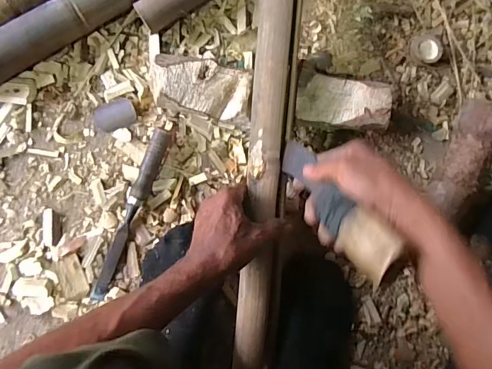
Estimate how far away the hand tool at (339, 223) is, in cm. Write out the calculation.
Opposite edges: (283, 156), (395, 263)
True size across the line of sight ≈ 16.2 cm
Size in the image = sqrt((395 - 283)^2 + (263 - 156)^2) = 155 px
Focal length ≈ 400 px
Distance from the camera = focal length * true size / size in the image = 400 * 16.2 / 155 = 41.8 cm
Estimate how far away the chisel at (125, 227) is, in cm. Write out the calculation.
Opposite edges: (166, 129), (94, 302)
True size across the line of sight ≈ 25.4 cm
Size in the image = sqrt((166 - 94)^2 + (302 - 129)^2) = 187 px
Distance from the camera = focal length * true size / size in the image = 400 * 25.4 / 187 = 54.3 cm
